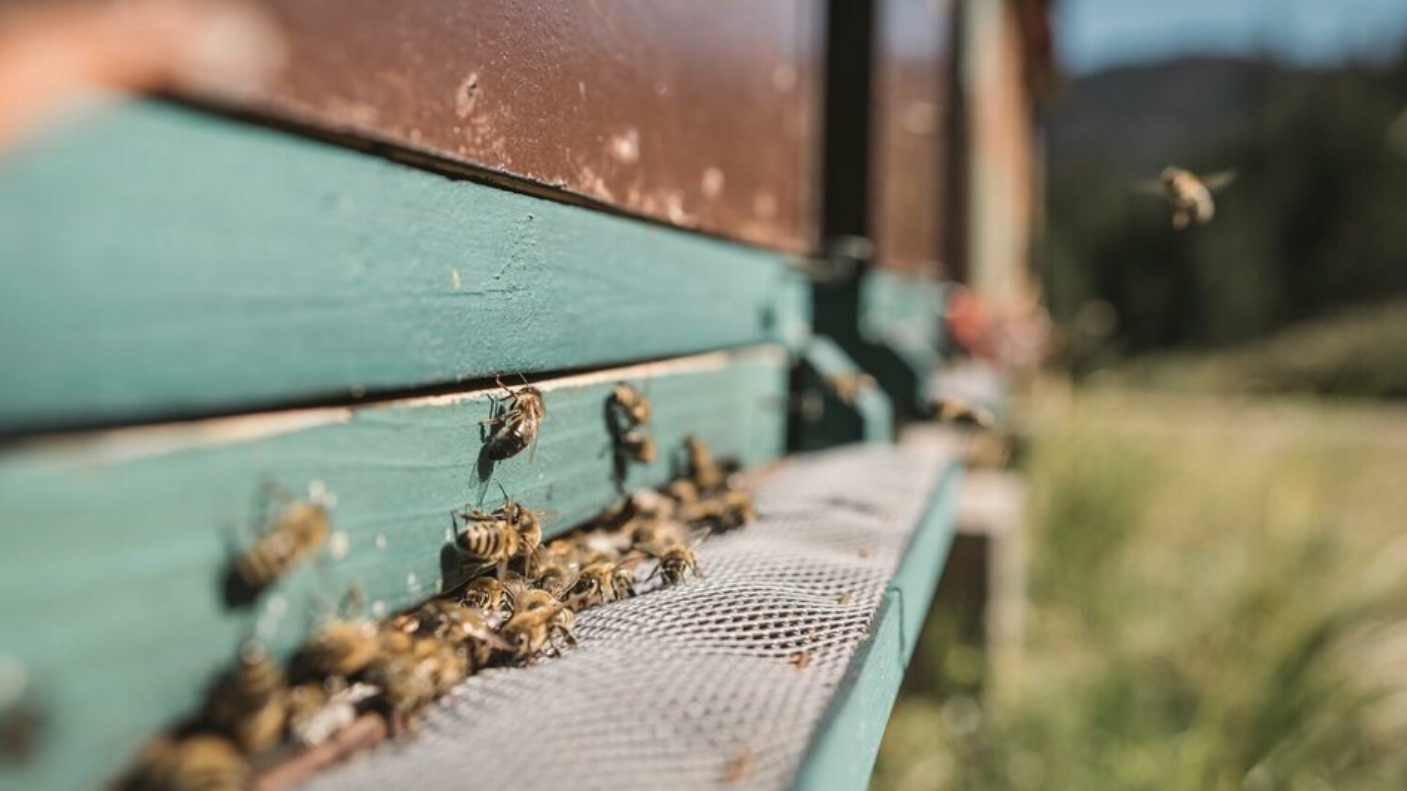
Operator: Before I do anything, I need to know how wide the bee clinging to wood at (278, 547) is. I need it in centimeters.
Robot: Looks like 0.5 cm.
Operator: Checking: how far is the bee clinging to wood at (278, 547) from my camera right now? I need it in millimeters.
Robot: Maybe 144 mm.
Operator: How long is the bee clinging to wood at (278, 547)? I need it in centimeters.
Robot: around 1.4 cm
